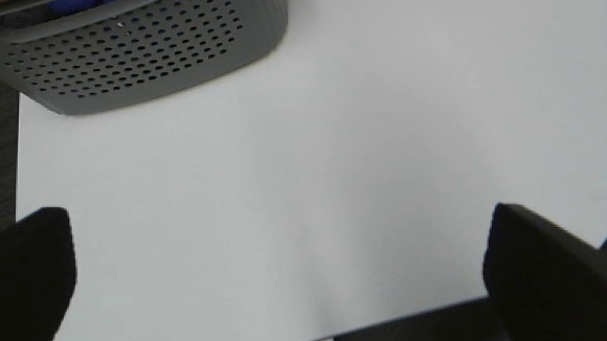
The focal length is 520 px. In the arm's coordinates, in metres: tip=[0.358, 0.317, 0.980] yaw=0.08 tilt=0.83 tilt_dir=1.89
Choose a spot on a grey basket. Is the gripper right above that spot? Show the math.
Grey basket: pixel (214, 19)
Going straight down, the gripper lands at: (368, 310)
Error right in the picture ≈ -0.093 m
Error up in the picture ≈ 0.194 m
Picture right, in the arm's axes = (cos(yaw), sin(yaw)) = (cos(0.08), sin(0.08)) = (0.997, 0.080)
Picture up, in the arm's axes = (-sin(yaw), cos(yaw)) = (-0.080, 0.997)
Move = error right · picture right + error up · picture up = -0.093 · (0.997, 0.080) + 0.194 · (-0.080, 0.997) = (-0.108, 0.186) m
New position = tip + move = (0.358, 0.317) + (-0.108, 0.186) = (0.250, 0.503) m
Length of the move = √((-0.108)² + 0.186²) = 0.215 m
Lined up (within 0.02 m)? 0.215 ≥ 0.02, so no
